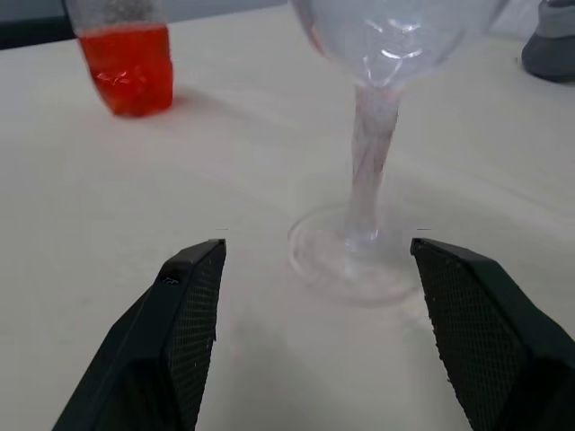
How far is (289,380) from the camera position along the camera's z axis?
12.5 centimetres

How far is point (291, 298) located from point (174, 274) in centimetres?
9.7

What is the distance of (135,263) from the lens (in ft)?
0.592

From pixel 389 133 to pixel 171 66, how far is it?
0.257m

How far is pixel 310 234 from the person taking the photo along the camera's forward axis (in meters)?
0.198

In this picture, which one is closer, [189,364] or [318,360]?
[189,364]

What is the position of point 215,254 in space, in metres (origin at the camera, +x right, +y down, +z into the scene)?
(-0.018, 0.010, 0.095)

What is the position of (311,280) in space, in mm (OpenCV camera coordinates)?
(14, 31, 173)

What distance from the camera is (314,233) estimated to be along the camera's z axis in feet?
0.653

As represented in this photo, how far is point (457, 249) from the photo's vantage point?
0.090m

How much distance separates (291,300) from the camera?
163 millimetres

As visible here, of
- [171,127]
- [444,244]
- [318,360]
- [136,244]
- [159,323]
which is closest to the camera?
[159,323]

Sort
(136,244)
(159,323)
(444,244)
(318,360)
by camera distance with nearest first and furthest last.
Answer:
(159,323), (444,244), (318,360), (136,244)

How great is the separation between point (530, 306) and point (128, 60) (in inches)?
12.27

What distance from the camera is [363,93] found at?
0.122 meters

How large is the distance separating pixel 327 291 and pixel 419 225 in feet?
0.236

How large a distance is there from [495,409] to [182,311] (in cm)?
6.1

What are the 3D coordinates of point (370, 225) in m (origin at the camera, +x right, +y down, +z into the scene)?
(0.048, 0.005, 0.195)

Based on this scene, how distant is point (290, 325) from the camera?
0.151 m

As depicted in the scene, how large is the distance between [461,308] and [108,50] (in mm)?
305

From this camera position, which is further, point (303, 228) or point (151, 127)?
point (151, 127)

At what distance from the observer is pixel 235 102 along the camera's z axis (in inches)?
13.99

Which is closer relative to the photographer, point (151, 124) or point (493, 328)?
point (493, 328)
